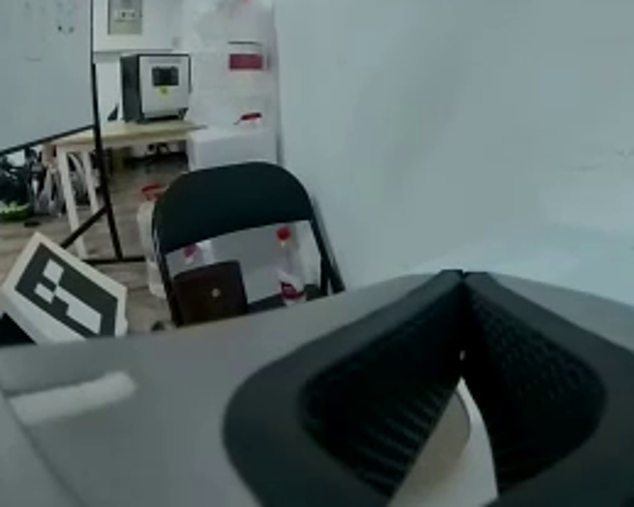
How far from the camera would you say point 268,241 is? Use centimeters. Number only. 123.6
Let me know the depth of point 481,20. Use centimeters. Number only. 41.4
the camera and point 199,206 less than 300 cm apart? Yes
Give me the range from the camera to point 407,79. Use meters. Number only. 0.605
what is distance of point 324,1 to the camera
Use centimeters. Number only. 80.7
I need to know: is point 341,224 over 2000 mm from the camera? No
